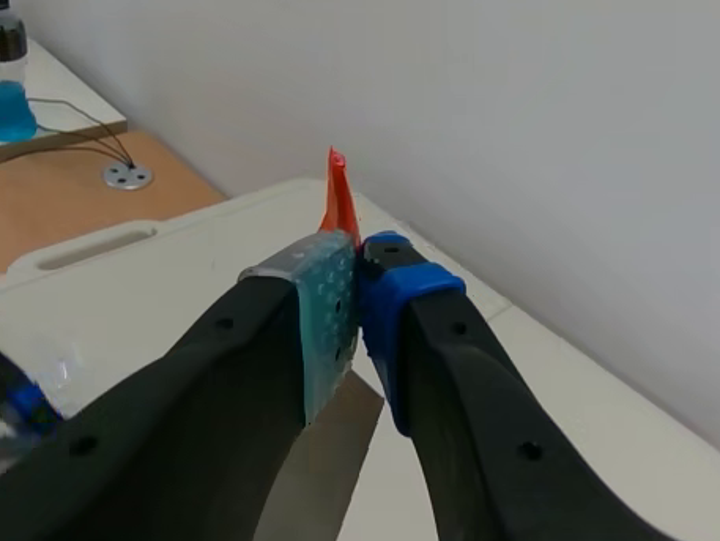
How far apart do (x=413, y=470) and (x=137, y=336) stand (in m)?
0.232

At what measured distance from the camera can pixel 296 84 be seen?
0.800 m

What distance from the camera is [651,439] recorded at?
507mm

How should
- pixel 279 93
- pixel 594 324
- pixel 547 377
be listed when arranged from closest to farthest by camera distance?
pixel 547 377 → pixel 594 324 → pixel 279 93

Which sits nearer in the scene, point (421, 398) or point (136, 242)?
point (421, 398)

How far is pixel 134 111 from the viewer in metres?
1.106

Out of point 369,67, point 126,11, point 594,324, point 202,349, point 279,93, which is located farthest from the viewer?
point 126,11

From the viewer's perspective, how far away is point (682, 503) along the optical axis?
18.24 inches

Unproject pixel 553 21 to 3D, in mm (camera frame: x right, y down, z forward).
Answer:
(176, -227, 538)

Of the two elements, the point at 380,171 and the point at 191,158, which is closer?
the point at 380,171

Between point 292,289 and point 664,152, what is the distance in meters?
0.508

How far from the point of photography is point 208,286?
0.545 meters

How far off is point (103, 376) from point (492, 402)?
435 millimetres

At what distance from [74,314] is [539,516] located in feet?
1.622

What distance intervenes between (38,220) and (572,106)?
2.390ft

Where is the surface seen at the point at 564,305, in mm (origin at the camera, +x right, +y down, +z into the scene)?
(219, 37, 646)

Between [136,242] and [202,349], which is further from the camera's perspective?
[136,242]

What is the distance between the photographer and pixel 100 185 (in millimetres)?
976

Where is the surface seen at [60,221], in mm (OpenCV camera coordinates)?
(-416, -69, 896)

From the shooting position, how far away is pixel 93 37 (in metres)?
1.108

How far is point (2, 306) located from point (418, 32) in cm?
45.9

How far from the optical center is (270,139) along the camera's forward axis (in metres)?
0.880

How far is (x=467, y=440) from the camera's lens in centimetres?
7.1
